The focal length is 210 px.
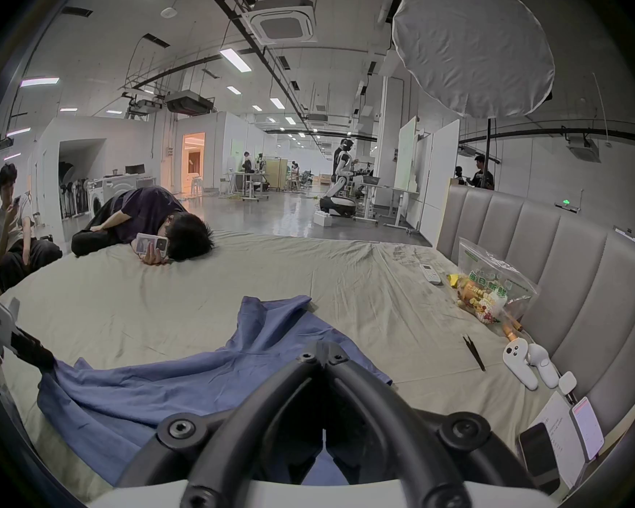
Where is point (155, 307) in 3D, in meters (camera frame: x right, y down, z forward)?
(-0.397, 0.128, 0.391)

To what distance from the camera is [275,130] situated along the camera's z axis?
20.988 ft

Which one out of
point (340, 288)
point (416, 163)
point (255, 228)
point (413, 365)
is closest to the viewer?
point (413, 365)

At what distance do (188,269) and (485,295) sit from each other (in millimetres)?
866

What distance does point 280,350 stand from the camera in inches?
13.52

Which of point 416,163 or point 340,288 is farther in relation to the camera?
point 416,163

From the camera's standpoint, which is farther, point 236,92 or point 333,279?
point 236,92

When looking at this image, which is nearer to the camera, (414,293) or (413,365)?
(413,365)

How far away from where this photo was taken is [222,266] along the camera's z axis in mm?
630

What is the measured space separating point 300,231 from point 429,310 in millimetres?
2561

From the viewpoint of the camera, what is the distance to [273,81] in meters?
5.223

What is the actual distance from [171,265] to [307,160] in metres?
6.819

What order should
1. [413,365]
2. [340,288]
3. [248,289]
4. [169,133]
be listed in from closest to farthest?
[413,365] < [248,289] < [340,288] < [169,133]

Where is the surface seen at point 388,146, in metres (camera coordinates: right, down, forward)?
(1.975, -3.034, 5.054)

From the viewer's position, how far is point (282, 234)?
9.223 ft

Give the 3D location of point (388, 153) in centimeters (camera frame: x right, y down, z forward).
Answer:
(197.1, -281.1, 510.7)

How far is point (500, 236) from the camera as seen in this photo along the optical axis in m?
0.507

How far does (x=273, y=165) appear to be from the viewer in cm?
652.0

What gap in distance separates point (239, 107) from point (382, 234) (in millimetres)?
7087

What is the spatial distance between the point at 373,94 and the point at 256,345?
7671 mm

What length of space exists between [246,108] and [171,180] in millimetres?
3817

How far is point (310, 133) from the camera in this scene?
638.7cm

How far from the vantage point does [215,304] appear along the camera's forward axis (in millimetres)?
444
